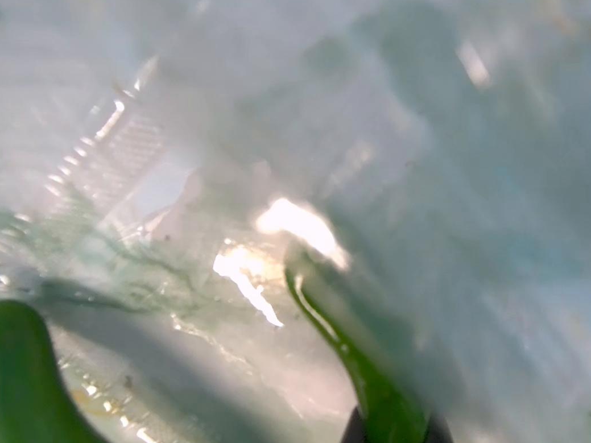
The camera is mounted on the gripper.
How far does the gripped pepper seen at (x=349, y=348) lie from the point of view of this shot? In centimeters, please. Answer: 8.9
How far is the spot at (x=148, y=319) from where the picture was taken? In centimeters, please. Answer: 10.3
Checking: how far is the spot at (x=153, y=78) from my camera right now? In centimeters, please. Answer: 7.9
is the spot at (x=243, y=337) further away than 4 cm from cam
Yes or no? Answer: yes
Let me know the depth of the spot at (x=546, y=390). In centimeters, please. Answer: 8.0
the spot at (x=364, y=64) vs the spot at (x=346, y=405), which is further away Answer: spot at (x=346, y=405)
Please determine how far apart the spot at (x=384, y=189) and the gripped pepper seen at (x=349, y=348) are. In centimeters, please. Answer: 3.7
